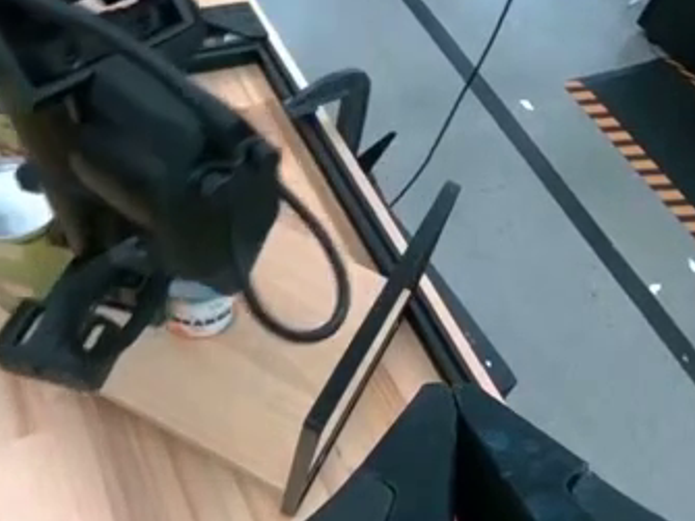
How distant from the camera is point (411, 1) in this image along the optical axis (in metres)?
2.45

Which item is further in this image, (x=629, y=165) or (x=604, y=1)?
(x=604, y=1)

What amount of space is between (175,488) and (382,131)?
1.65 meters

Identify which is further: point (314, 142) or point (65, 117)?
point (314, 142)

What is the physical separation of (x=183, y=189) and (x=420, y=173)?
67.51 inches

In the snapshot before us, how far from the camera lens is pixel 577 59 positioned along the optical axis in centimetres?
238.6

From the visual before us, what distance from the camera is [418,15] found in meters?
2.40

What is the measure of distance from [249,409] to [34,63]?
0.30 metres

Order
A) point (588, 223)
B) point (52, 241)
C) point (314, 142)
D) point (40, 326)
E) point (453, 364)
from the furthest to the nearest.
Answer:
point (588, 223) > point (314, 142) > point (453, 364) > point (52, 241) > point (40, 326)

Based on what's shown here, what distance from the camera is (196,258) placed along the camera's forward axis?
282 mm

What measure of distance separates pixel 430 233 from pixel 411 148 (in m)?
1.61

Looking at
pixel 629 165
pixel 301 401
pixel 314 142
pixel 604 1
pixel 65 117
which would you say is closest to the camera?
pixel 65 117

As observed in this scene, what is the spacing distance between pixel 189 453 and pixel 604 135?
1973 millimetres

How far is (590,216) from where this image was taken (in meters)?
1.92

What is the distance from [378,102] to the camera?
2.10m

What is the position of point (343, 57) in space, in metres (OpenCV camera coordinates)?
(-0.009, -0.650, 2.207)

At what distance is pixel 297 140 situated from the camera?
0.71 m

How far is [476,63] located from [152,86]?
217.1 cm

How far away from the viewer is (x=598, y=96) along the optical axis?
7.449 ft

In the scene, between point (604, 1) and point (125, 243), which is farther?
point (604, 1)

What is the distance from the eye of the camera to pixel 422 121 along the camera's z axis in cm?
208.4

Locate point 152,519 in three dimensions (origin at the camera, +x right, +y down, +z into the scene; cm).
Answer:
(-13.7, 18.3, 47.7)

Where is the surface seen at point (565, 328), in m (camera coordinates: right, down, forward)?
(0.555, 0.174, 1.681)
